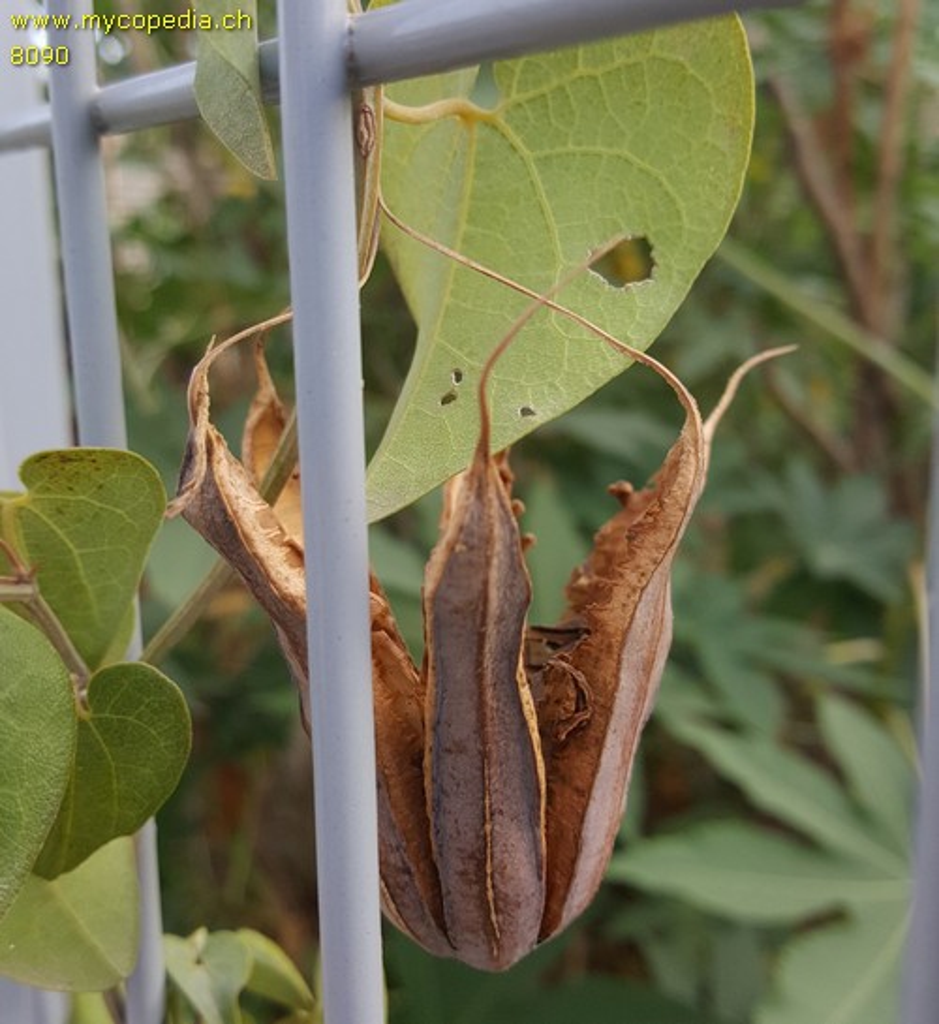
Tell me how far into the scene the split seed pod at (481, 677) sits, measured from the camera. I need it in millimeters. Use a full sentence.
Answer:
The depth of the split seed pod at (481, 677) is 123 millimeters.
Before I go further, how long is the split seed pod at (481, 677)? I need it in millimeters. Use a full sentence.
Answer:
Along its longest axis, the split seed pod at (481, 677) measures 50 millimeters.
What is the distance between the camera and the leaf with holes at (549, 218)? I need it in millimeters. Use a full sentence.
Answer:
Relative to the camera, the leaf with holes at (549, 218) sits at a depth of 139 millimeters.
